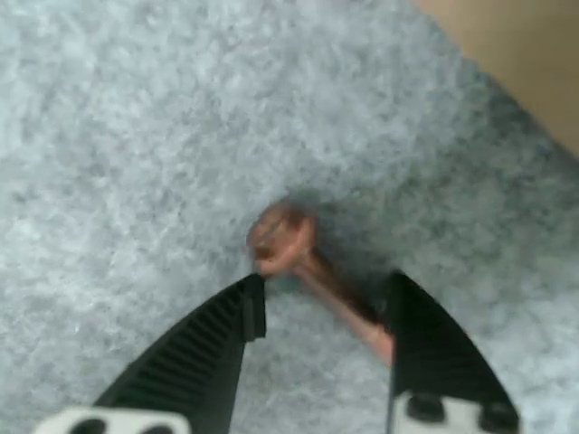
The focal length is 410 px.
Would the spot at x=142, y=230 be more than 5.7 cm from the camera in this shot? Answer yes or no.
Yes

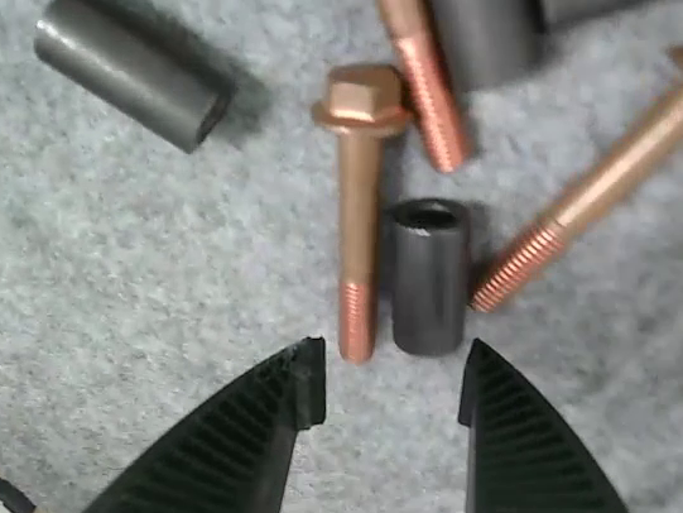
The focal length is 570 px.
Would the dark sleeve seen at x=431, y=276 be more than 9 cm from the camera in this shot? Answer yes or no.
Yes

